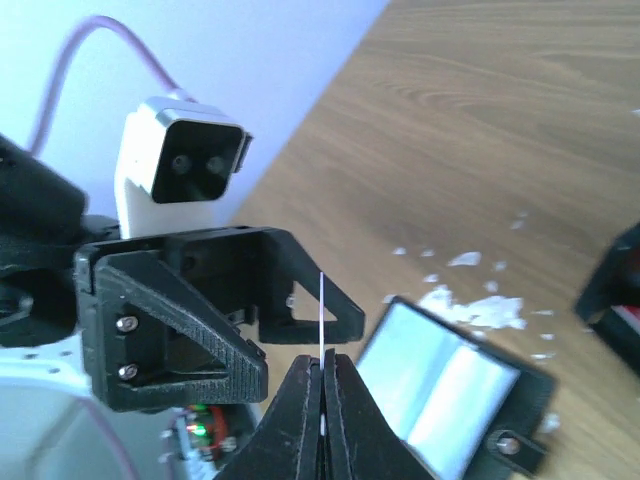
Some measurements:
Input: Can you tell how far pixel x=177, y=101 is from the camera? (Unit: millimetres)
Output: 175 mm
Input: Given pixel x=478, y=429 and pixel x=110, y=330, return the one closer to the camera.
Output: pixel x=110, y=330
Input: Depth check: which is nearer the camera, pixel x=256, y=386 or pixel x=180, y=252?
Output: pixel x=256, y=386
